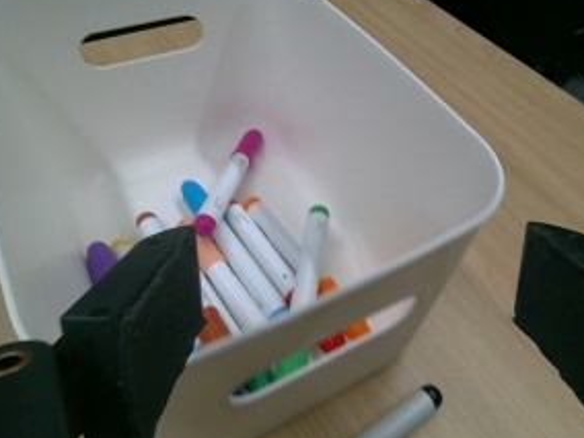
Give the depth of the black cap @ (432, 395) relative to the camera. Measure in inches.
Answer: 9.8in
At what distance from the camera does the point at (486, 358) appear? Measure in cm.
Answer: 27.6cm
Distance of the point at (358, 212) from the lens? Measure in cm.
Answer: 30.7cm
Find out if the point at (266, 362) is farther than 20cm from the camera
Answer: no
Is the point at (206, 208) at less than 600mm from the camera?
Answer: yes
